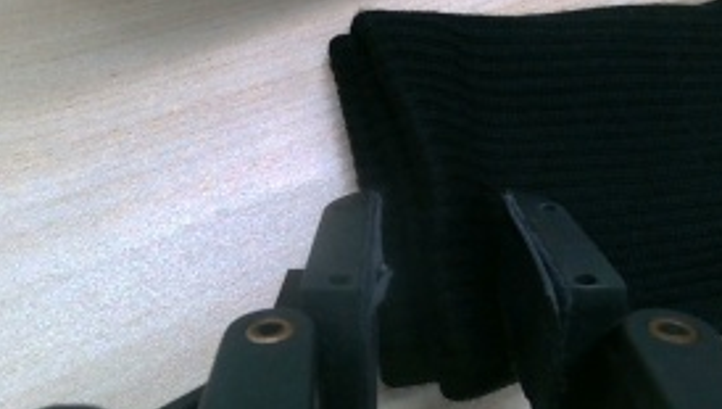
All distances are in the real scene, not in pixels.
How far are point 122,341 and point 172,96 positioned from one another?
0.160 ft

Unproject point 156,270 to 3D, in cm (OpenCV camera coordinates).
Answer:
(-3.8, 1.2, 10.9)

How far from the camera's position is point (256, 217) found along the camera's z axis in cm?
11.4

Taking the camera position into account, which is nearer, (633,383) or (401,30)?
(633,383)

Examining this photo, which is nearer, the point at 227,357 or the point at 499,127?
the point at 227,357

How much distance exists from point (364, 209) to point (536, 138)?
0.040 meters

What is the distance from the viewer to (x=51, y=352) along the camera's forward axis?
103mm

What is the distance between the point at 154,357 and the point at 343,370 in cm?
4.9

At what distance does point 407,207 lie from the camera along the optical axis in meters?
0.097

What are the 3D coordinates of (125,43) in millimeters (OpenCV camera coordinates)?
(-49, -33, 120)

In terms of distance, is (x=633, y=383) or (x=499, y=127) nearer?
(x=633, y=383)

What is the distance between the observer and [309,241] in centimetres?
11.4

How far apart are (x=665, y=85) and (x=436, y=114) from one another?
59mm

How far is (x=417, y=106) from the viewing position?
0.100 metres

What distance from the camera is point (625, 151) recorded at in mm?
112

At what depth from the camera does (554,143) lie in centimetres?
10.9

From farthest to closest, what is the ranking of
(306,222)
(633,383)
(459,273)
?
1. (306,222)
2. (459,273)
3. (633,383)

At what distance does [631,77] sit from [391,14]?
0.053 m

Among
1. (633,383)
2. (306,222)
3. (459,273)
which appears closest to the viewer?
(633,383)

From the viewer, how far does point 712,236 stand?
10.7cm

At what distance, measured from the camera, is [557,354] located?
0.238ft

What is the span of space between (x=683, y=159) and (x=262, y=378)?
9.8 cm

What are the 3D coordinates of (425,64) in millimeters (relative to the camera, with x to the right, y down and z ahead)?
(12, -26, 105)
